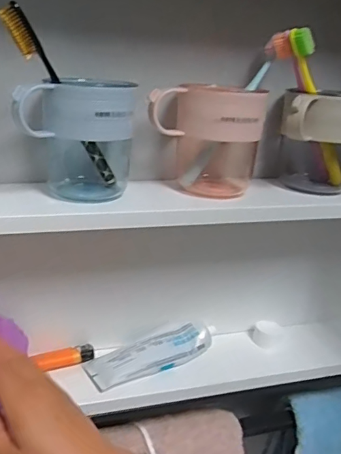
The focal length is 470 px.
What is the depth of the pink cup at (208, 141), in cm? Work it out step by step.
Endpoints: (148, 112), (266, 112)
Real size ≈ 11.8 cm
Apparent size = 266 − 148 = 118 px
Distance = focal length × real size / apparent size = 470 × 11.8 / 118 = 47.0 cm
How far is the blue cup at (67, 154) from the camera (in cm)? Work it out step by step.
Endpoints: (12, 109), (135, 109)
Real size ≈ 11.2 cm
Apparent size = 135 − 12 = 123 px
Distance = focal length × real size / apparent size = 470 × 11.2 / 123 = 42.8 cm
